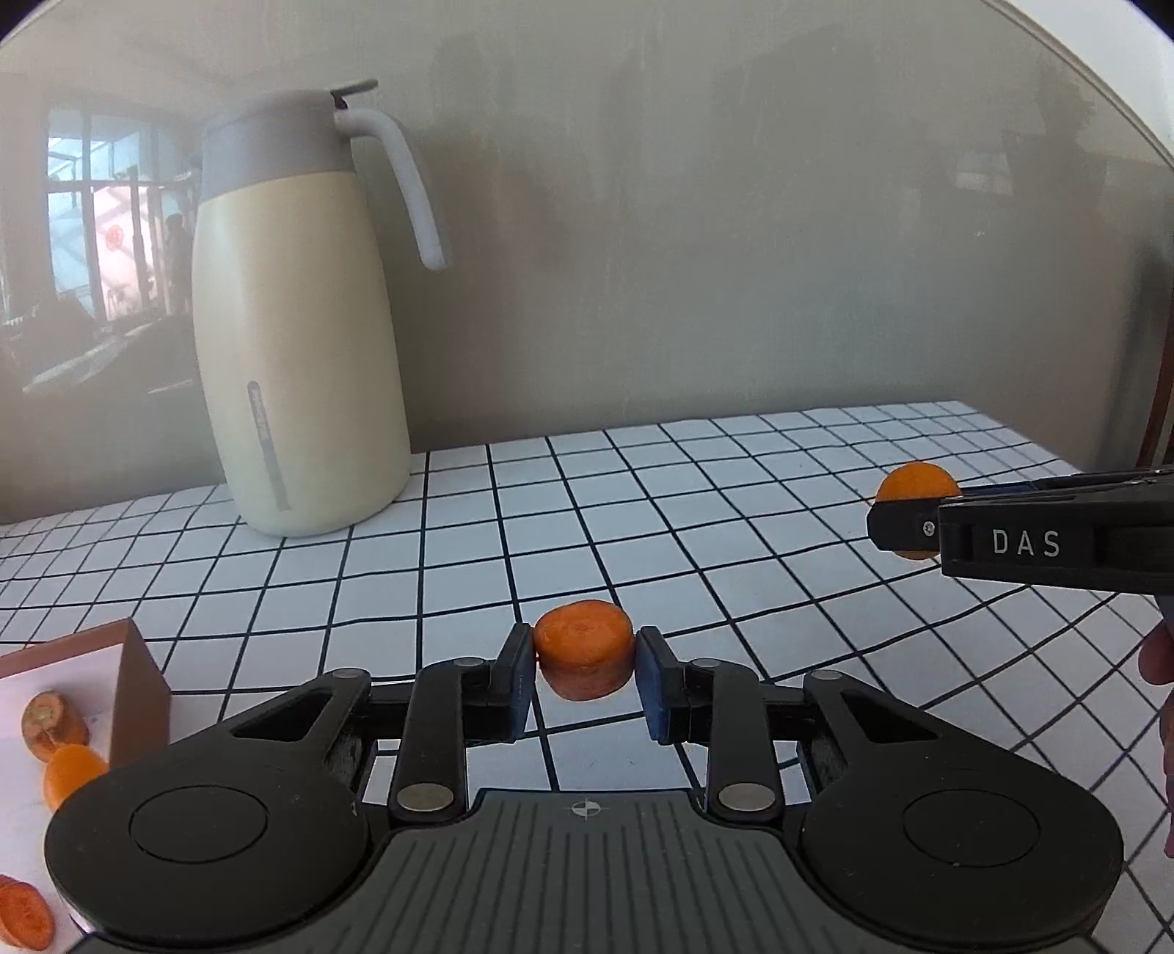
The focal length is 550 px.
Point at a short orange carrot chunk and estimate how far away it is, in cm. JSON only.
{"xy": [582, 649], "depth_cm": 13.1}
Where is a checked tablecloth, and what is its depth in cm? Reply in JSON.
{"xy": [734, 529], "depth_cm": 31.2}
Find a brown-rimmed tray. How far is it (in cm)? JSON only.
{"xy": [136, 686], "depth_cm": 15.5}
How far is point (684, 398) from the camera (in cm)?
47.6
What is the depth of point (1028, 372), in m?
0.558
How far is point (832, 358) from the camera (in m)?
0.488
